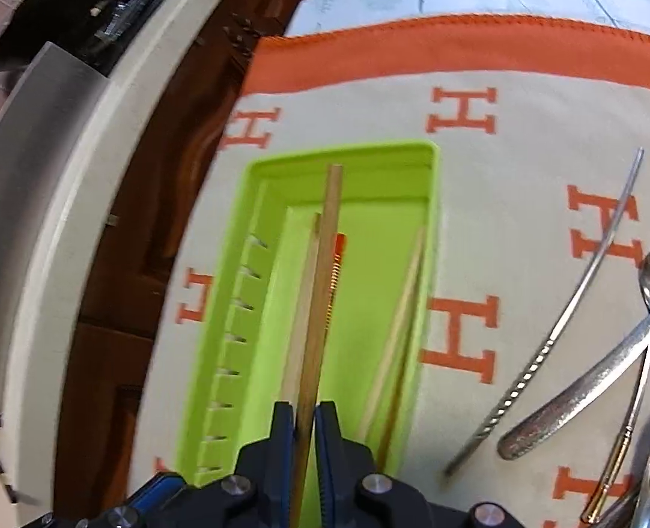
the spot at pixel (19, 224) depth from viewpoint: 25 cm.
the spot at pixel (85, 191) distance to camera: 25 cm.
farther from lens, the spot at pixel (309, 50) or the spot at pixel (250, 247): The spot at pixel (309, 50).
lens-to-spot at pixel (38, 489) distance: 20 cm.
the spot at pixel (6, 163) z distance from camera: 23 cm.
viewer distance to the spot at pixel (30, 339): 21 cm.
